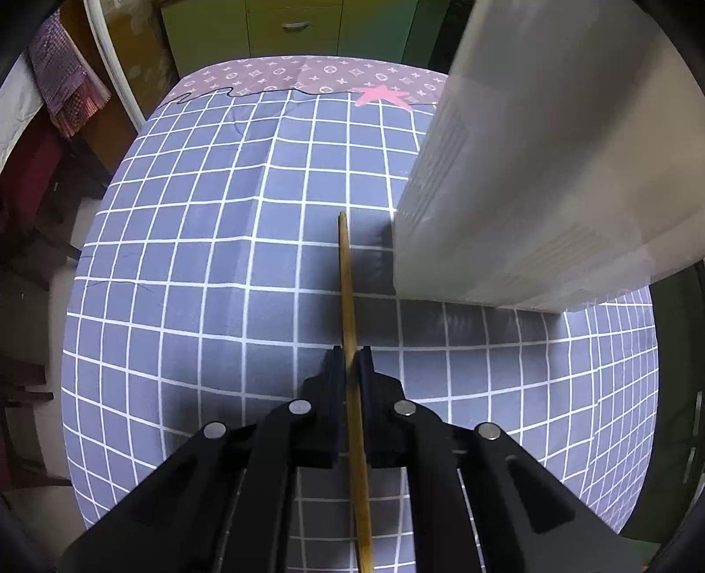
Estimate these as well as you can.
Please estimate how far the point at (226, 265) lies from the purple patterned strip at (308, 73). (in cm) 21.2 centimetres
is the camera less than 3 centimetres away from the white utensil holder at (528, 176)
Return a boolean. false
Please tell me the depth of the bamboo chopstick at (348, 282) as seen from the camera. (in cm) 14.1 centimetres
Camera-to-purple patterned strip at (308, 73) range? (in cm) 20.4 centimetres
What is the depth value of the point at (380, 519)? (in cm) 10.5 centimetres
